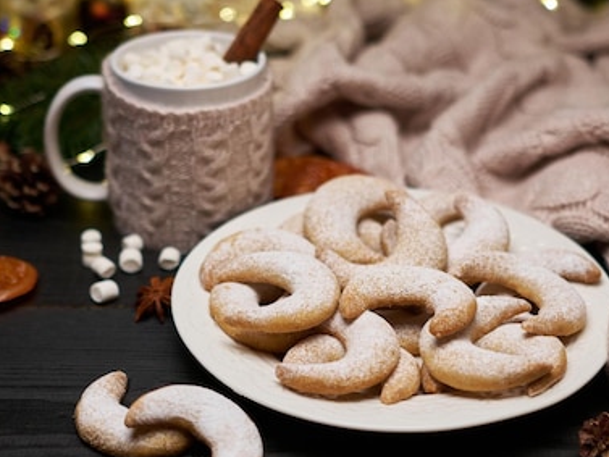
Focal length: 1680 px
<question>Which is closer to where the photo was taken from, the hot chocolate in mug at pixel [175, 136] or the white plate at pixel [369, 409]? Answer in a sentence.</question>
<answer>Looking at the hot chocolate in mug at pixel [175, 136] and the white plate at pixel [369, 409], what sits nearer the lens is the white plate.</answer>
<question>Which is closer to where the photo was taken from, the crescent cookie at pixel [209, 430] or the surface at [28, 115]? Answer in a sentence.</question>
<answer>Looking at the crescent cookie at pixel [209, 430] and the surface at [28, 115], what sits nearer the lens is the crescent cookie at pixel [209, 430].</answer>
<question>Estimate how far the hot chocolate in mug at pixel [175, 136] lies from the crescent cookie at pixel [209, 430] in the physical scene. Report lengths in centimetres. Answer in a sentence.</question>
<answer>The estimated distance from the hot chocolate in mug at pixel [175, 136] to the crescent cookie at pixel [209, 430] is 22.0 cm.</answer>
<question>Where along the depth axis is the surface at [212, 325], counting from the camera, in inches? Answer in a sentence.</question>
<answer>From where the picture was taken, the surface at [212, 325] is about 36.3 in away.</answer>
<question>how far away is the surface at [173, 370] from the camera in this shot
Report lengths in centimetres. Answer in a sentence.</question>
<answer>Looking through the camera, the surface at [173, 370] is about 94.8 cm away.</answer>
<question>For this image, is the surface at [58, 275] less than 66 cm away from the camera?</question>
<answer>no</answer>
